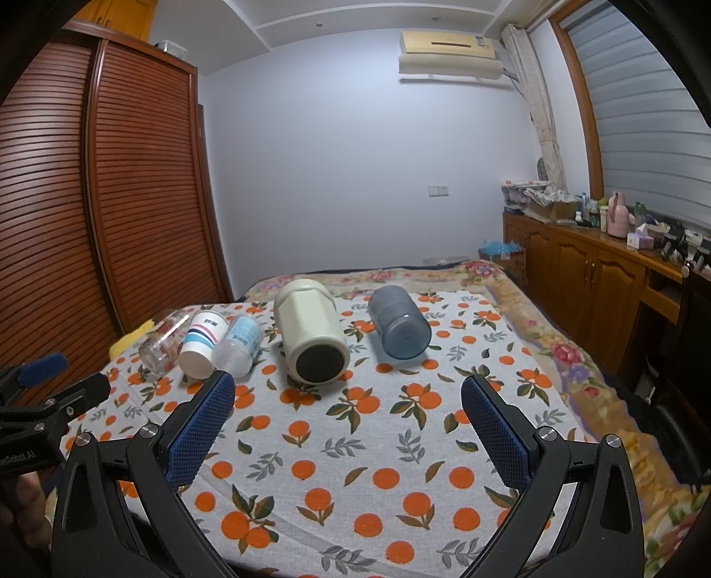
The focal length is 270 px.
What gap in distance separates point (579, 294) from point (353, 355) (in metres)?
1.497

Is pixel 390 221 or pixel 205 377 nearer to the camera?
pixel 205 377

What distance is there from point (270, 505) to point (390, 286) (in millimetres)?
319

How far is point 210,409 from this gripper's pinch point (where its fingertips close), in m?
0.068

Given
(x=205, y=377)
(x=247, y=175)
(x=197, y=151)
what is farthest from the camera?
(x=247, y=175)

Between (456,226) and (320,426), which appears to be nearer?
(320,426)

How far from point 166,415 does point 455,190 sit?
234.9cm

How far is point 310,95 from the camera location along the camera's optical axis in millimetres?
1846

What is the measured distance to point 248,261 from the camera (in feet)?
8.064

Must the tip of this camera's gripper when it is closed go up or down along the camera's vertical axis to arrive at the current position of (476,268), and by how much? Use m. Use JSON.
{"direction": "up", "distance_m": 0.180}

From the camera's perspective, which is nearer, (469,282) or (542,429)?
(542,429)

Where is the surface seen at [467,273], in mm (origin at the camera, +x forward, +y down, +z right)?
(1341, -114, 626)

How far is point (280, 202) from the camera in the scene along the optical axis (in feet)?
7.317

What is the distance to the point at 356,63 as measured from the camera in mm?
1700

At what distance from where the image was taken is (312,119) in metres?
1.932

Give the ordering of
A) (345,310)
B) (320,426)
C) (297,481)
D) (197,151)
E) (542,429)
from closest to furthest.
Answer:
(542,429) → (297,481) → (320,426) → (345,310) → (197,151)

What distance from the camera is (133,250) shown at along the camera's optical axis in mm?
799

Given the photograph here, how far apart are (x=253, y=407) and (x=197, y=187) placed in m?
1.351

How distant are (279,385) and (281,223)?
217.9 cm

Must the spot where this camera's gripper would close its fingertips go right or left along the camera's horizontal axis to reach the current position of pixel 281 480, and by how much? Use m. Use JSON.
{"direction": "left", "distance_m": 0.056}

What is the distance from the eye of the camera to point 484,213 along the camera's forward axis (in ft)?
6.854

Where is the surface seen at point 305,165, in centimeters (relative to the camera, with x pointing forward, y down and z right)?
(209.1, -108.4, -35.2)

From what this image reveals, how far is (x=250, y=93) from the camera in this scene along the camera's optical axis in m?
1.851

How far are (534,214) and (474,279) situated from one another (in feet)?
2.975

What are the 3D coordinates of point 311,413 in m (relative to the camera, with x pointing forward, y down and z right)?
(0.264, 0.123, -0.038)

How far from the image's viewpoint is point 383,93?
1795 millimetres

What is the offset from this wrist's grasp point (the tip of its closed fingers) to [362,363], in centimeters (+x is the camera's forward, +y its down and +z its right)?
(21.1, 5.0, 1.8)
